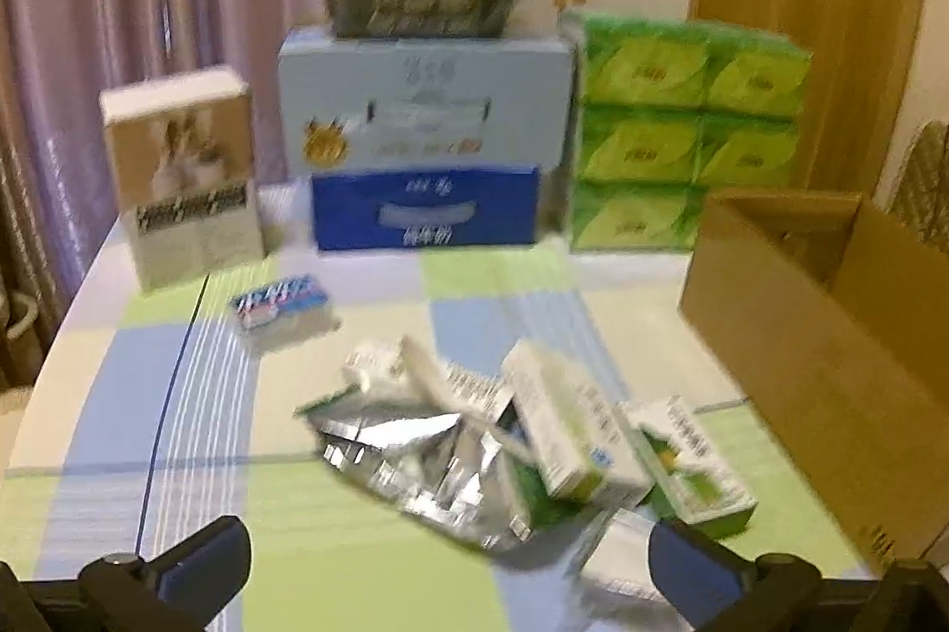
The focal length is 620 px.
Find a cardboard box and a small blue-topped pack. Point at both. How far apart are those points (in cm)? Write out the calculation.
Cardboard box: pixel (856, 338), depth ≈ 34.5 cm
Small blue-topped pack: pixel (282, 312), depth ≈ 50.1 cm
Offset in the image plane ≈ 40.6 cm
Depth offset = 50.1 − 34.5 = 15.6 cm
Straight-line distance = √(offset in the image plane² + depth offset²) = √(40.6² + 15.6²) = 43.5 cm
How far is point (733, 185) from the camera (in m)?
0.617
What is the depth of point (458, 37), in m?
0.520
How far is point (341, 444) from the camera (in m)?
0.387
